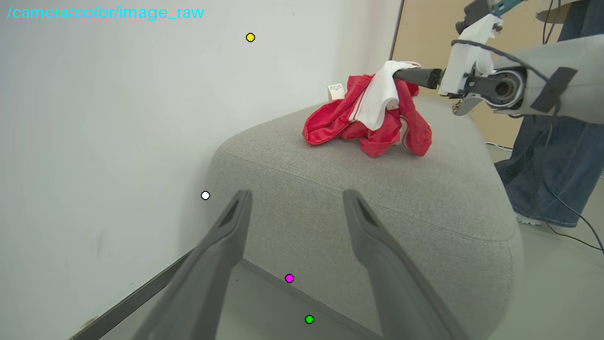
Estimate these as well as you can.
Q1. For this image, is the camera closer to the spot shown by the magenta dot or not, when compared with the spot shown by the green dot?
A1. Yes

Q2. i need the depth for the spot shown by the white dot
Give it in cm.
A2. About 47.2 centimetres

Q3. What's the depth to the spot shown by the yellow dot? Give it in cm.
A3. About 49.2 centimetres

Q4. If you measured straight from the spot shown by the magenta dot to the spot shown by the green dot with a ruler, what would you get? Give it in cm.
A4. About 15.2 centimetres

